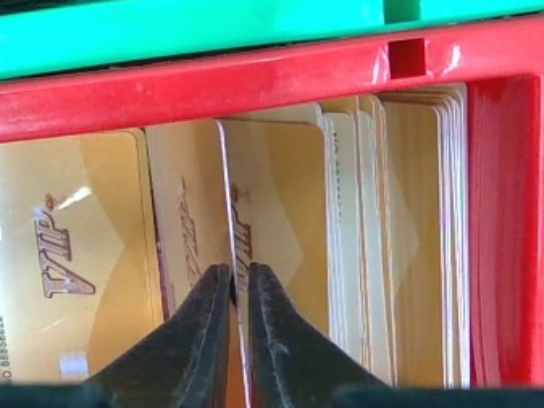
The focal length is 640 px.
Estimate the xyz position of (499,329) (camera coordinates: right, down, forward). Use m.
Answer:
(0.054, 0.030, 0.152)

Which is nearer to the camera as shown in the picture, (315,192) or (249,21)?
(249,21)

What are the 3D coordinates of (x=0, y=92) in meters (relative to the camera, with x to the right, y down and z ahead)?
(-0.046, -0.019, 0.106)

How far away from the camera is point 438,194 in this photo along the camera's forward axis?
155mm

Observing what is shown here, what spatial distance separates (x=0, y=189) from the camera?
0.181 meters

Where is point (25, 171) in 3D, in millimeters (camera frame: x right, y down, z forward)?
(-72, -9, 181)

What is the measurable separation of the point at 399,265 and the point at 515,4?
0.077m

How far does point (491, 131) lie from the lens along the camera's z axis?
0.141m

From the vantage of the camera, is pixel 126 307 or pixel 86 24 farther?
pixel 126 307

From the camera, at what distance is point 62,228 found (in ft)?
0.614

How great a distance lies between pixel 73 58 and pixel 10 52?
11 millimetres

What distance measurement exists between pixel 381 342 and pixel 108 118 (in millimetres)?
106

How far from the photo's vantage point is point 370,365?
8.7cm

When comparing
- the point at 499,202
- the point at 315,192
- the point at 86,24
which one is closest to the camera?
the point at 86,24

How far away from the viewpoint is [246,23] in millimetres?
110

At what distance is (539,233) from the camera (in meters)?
0.131

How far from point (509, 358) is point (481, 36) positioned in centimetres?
7.7

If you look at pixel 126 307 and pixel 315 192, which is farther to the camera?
pixel 126 307

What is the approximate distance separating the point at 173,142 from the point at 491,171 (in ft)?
0.267

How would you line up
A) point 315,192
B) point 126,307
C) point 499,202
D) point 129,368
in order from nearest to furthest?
1. point 129,368
2. point 499,202
3. point 315,192
4. point 126,307

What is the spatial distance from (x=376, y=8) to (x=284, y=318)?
2.24 inches

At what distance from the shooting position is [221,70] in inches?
4.36

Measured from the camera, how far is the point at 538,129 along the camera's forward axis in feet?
0.407
